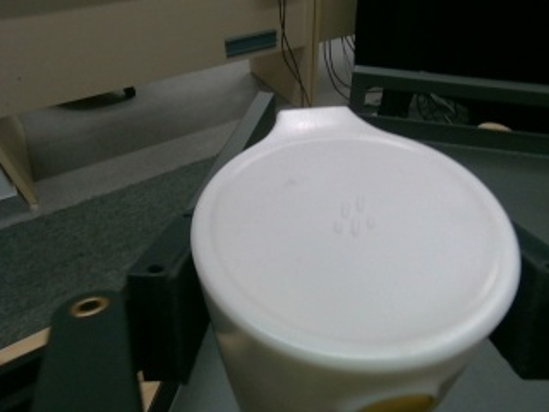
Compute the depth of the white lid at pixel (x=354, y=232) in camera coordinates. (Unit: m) I'd say 0.076 metres.
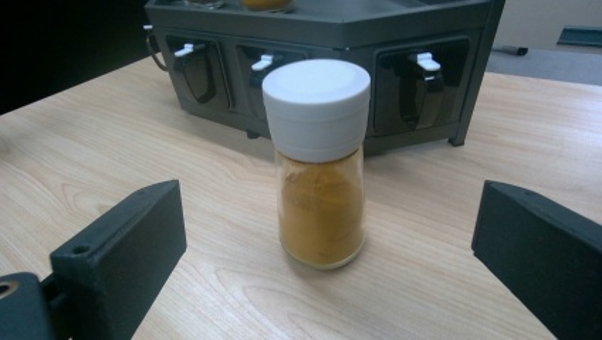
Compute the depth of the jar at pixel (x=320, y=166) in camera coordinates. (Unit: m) I'd say 0.177 metres.
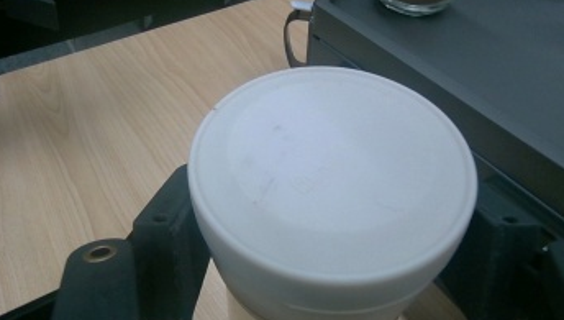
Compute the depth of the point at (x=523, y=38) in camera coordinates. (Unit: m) I'd say 0.259 metres.
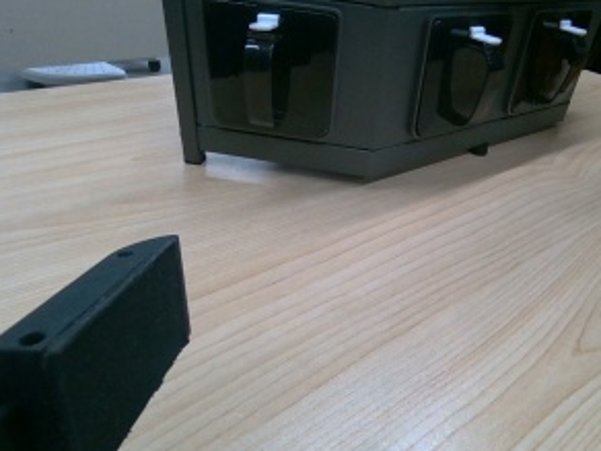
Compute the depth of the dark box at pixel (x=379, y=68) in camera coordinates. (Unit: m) I'd say 0.285 metres.
